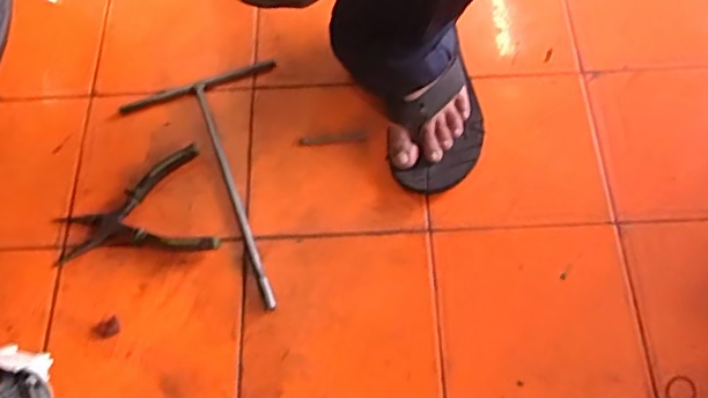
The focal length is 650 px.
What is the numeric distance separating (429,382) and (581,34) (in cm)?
48.8

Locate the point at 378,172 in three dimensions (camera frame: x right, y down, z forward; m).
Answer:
(0.029, -0.030, 0.754)

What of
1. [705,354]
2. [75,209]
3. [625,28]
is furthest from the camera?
[625,28]

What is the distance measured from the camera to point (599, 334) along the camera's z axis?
66.0 centimetres

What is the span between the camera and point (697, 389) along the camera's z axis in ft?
2.089

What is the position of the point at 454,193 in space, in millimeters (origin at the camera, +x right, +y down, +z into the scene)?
(113, -6, 737)

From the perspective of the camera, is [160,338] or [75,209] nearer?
[160,338]

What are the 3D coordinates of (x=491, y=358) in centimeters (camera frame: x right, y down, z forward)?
(13.8, 16.0, 65.4)

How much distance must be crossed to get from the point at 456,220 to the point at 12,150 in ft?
1.772

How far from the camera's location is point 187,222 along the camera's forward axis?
730mm

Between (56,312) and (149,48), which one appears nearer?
(56,312)

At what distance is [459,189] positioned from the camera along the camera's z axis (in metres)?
0.738

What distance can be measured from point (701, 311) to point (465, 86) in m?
0.353

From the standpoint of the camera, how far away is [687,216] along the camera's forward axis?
28.89 inches

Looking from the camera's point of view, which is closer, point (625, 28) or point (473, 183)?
point (473, 183)

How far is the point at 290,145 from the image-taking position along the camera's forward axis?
2.541ft

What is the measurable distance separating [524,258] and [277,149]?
309 millimetres

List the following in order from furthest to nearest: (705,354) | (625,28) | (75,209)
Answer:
(625,28) → (75,209) → (705,354)

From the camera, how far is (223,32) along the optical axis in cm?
86.1

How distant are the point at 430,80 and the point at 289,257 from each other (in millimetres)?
257

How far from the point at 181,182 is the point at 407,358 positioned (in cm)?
32.6

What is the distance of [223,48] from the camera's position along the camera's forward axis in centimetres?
85.1

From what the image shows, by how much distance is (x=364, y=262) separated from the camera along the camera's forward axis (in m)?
0.712
